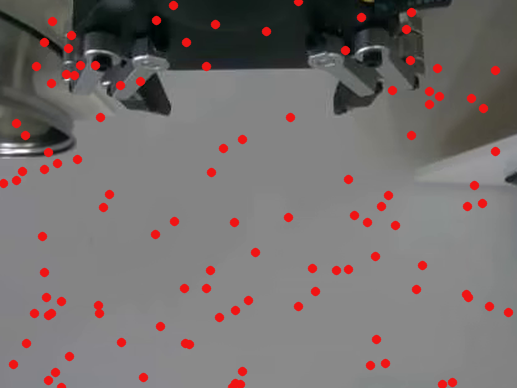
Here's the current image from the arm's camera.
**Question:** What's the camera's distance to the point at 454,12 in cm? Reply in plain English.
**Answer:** 73.9 cm or so.

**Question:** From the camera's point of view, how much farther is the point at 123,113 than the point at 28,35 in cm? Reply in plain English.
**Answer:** Close to 33.0 cm.

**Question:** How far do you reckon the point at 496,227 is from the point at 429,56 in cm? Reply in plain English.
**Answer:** Somewhere around 32.5 cm.

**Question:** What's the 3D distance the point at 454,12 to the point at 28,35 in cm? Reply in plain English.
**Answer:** Roughly 70.7 cm.

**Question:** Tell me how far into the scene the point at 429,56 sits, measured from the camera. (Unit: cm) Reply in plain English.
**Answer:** Depth: 72.5 cm.

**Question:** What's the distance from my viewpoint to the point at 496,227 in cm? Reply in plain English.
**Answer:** Maybe 69.1 cm.

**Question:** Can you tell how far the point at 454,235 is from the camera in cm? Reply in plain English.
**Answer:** It's about 68.4 cm away.

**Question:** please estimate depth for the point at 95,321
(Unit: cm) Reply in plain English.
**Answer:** That's 62.6 cm.

